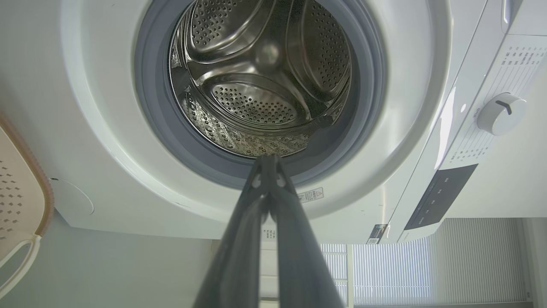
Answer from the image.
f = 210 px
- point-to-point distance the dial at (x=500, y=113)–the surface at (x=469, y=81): 60 mm.
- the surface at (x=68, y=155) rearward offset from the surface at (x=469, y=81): 91 mm.
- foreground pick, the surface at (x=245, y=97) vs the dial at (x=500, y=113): The dial at (x=500, y=113).
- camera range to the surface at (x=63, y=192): 403 mm.
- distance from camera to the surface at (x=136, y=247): 744 mm.
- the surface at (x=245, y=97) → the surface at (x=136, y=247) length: 664 mm.
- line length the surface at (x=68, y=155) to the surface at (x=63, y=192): 114 mm.
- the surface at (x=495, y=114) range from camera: 264 mm.
